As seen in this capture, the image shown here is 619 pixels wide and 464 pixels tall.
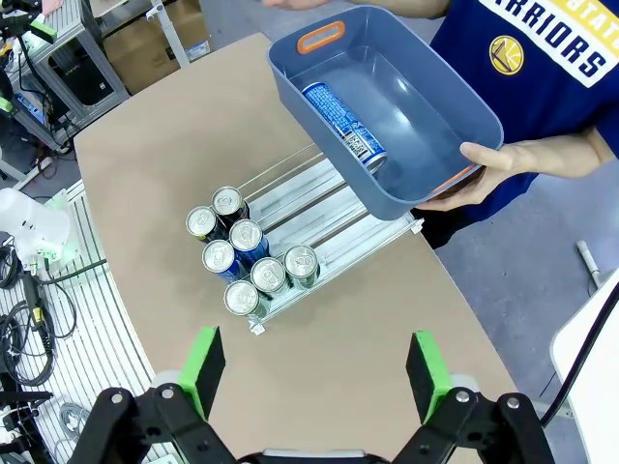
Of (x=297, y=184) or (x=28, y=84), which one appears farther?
(x=28, y=84)

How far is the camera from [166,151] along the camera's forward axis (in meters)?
0.74

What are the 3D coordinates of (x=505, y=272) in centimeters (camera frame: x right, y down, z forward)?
(98.7, 15.0, 154.8)

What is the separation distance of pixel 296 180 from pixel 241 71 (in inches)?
13.78

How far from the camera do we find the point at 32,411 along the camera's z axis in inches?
26.10

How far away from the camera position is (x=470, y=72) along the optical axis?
503 mm

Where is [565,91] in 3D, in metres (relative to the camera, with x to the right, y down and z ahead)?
(0.378, -0.221, 0.377)

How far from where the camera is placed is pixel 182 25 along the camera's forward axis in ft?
5.14

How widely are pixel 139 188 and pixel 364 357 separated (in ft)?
1.95

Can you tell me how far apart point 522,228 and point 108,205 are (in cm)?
182.4

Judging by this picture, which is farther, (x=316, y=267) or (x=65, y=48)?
(x=65, y=48)

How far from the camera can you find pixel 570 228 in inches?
62.59

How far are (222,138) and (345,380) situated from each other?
22.32 inches

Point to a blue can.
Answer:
[340, 127]

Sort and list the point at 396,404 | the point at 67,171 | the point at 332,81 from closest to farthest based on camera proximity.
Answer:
1. the point at 332,81
2. the point at 396,404
3. the point at 67,171

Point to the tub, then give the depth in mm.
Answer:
(426, 174), 469 mm

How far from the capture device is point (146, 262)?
673mm

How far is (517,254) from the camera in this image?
5.143 feet

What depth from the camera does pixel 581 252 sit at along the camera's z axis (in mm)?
1512
